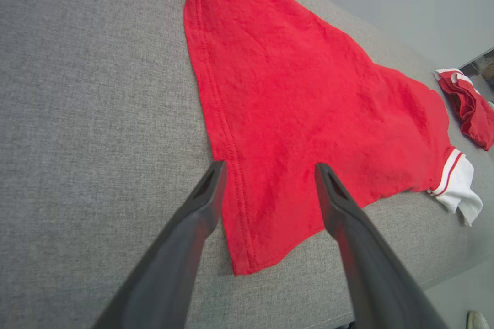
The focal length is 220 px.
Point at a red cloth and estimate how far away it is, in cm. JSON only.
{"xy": [475, 112], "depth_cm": 41.6}
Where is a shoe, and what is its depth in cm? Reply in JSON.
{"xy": [476, 316], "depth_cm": 78.5}
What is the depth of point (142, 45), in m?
0.169
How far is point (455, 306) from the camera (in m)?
0.810
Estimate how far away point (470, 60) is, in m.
0.976
